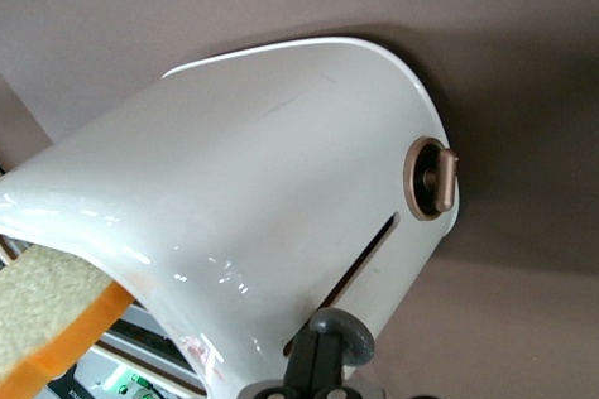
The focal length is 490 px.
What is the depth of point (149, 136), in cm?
20.2
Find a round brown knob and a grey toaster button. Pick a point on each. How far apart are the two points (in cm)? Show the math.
Round brown knob: pixel (432, 179), depth ≈ 23.0 cm
Grey toaster button: pixel (351, 335), depth ≈ 15.6 cm
Offset in the image plane ≈ 6.3 cm
Depth offset = 23.0 - 15.6 = 7.4 cm
Total distance = √(offset in the image plane² + depth offset²) = √(6.3² + 7.4²) = 9.7 cm
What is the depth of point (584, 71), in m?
0.207
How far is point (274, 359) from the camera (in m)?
0.164
